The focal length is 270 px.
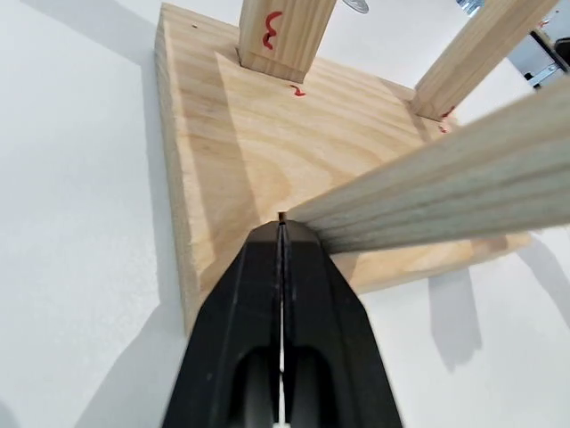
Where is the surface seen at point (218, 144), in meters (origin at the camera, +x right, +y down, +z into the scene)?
(-0.029, -0.034, 0.120)

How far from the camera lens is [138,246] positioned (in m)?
0.11

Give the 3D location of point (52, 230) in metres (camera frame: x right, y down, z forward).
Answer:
(-0.086, 0.004, 0.101)

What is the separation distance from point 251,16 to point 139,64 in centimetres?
6.9

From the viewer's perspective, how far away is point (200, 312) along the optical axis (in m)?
0.06

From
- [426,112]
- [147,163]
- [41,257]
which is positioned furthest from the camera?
[426,112]

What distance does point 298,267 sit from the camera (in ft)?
0.23

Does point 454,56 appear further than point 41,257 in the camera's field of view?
Yes

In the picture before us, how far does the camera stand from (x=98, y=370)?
0.09 m

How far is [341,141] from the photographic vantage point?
0.16m

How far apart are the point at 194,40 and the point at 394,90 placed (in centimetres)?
16.1

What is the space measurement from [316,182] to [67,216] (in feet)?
0.35

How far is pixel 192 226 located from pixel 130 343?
0.155 feet

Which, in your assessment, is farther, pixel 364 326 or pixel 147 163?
pixel 147 163

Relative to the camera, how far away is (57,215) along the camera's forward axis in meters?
0.10

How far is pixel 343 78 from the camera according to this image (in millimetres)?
196

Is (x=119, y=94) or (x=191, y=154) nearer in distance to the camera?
(x=191, y=154)

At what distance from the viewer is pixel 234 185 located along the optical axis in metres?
0.11

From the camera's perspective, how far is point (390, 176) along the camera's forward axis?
0.07 m

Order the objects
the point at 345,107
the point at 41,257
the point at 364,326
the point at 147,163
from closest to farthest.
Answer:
the point at 364,326 → the point at 41,257 → the point at 147,163 → the point at 345,107

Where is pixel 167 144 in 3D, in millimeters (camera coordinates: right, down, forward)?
(-54, -36, 126)

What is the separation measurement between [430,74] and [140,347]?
0.868 ft

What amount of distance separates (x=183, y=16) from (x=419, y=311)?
211 millimetres
